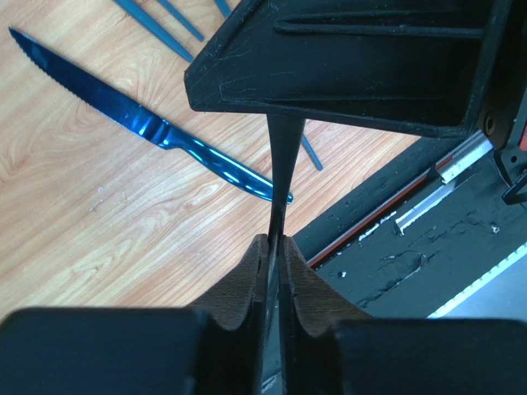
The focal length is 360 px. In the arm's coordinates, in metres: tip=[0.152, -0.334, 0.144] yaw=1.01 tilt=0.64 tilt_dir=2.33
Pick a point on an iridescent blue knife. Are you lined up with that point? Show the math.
Iridescent blue knife: pixel (158, 131)
Going straight down, the gripper lands at: (244, 182)
Error right in the image ≈ -0.059 m
Error up in the image ≈ 0.038 m
Image right, in the arm's axes = (cos(yaw), sin(yaw)) = (cos(1.01), sin(1.01)) = (0.532, 0.847)
Image up, in the arm's axes = (-sin(yaw), cos(yaw)) = (-0.847, 0.532)
Move = error right · image right + error up · image up = -0.059 · (0.532, 0.847) + 0.038 · (-0.847, 0.532) = (-0.064, -0.030) m
New position = tip + move = (0.152, -0.334) + (-0.064, -0.030) = (0.088, -0.364) m
Distance to move = √((-0.064)² + (-0.030)²) = 0.071 m
Lined up (within 0.02 m)? 0.071 ≥ 0.02, so no
